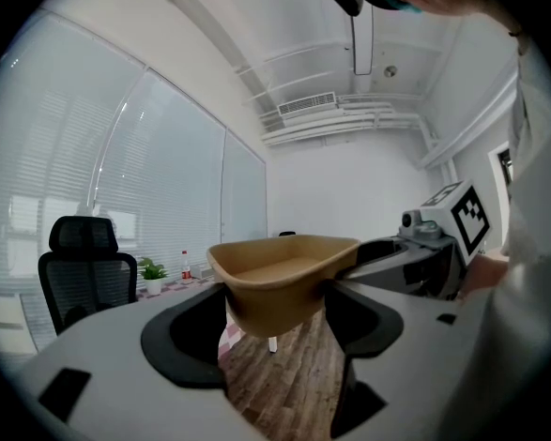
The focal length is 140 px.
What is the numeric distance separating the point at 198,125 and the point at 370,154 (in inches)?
104.27

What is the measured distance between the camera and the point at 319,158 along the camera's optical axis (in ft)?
7.927

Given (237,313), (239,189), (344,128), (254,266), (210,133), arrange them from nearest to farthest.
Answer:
(237,313) < (254,266) < (210,133) < (239,189) < (344,128)

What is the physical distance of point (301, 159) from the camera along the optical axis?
8.298ft

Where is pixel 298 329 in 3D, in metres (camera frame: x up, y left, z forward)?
(-1.192, -0.240, 1.309)

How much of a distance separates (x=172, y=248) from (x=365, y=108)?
3.110m

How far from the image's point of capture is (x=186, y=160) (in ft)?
3.408

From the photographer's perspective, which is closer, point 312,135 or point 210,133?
point 210,133

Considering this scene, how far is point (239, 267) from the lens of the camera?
13.7cm

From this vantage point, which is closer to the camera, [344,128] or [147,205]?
[147,205]

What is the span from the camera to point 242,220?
1.766 metres

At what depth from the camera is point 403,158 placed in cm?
187.8

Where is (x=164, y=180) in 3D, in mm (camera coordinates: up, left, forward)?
(290, 818, 868)

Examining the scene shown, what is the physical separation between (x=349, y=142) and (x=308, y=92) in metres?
1.177

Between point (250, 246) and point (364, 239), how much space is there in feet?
7.913

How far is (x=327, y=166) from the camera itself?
2.353 metres

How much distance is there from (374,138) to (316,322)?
10.254ft

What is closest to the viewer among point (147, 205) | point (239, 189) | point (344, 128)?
point (147, 205)

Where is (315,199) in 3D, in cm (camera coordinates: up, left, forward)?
(36.6, -69.8, 237.0)

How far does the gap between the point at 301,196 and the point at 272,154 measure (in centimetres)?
110.5

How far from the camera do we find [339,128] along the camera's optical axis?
192.6 centimetres

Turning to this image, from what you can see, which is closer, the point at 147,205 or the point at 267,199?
the point at 147,205

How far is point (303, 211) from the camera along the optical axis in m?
2.420
